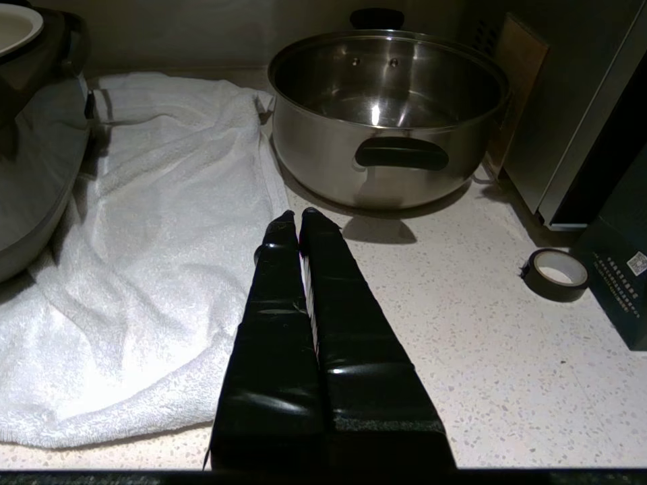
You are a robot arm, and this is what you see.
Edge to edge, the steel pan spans 21.8 cm.
